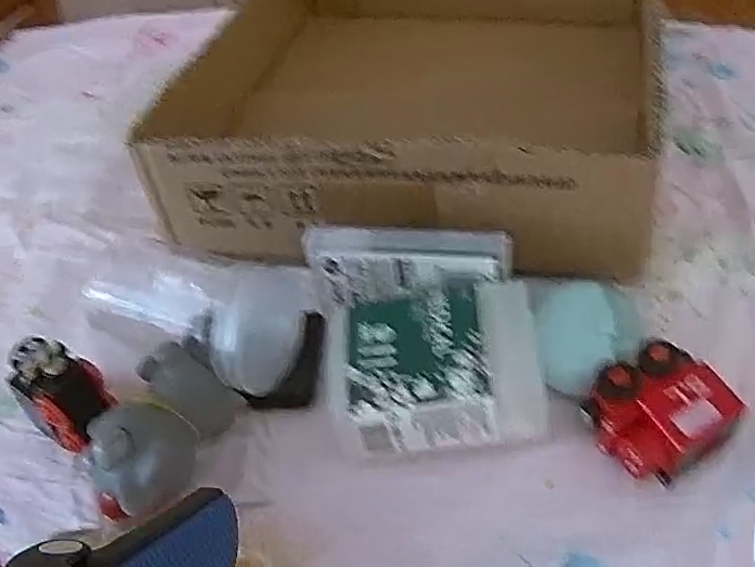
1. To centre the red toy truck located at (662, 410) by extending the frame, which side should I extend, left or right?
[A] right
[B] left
A
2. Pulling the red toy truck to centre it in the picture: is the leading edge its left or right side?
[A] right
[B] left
B
